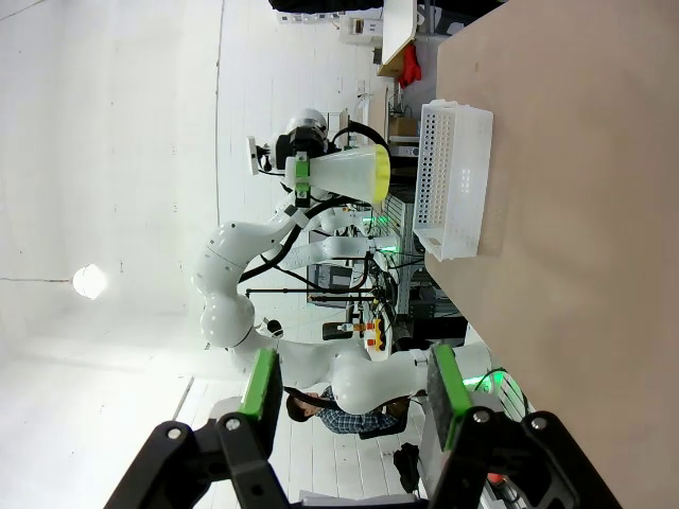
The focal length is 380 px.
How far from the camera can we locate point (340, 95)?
414.8 centimetres

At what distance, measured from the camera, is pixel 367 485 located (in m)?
2.662

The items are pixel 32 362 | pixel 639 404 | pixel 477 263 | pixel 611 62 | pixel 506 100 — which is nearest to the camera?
pixel 639 404

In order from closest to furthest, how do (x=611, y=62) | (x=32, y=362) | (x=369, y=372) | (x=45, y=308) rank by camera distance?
(x=611, y=62), (x=369, y=372), (x=32, y=362), (x=45, y=308)

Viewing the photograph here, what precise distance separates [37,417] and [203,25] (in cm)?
452.8

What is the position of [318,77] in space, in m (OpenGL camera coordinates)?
(-0.248, 2.076, -4.029)

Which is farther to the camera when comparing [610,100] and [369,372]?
[369,372]

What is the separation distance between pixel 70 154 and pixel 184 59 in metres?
1.750

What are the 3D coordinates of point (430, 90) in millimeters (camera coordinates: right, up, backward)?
(834, 1588, -3287)

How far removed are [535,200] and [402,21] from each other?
99.9cm

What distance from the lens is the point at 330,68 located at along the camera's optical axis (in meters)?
4.015

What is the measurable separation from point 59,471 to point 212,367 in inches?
79.94

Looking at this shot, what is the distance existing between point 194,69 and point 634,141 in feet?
14.510

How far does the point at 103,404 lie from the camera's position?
10.302 ft

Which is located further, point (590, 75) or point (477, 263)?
point (477, 263)

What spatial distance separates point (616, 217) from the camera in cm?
32.6

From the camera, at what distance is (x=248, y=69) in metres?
3.856

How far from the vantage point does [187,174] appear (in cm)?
409.7

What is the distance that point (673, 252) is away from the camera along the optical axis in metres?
0.248

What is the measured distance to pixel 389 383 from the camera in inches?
33.08

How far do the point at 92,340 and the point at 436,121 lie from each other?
189.74 inches

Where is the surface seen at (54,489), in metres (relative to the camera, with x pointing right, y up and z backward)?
(-2.318, -1.853, -2.072)

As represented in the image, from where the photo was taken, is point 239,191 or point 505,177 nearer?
point 505,177
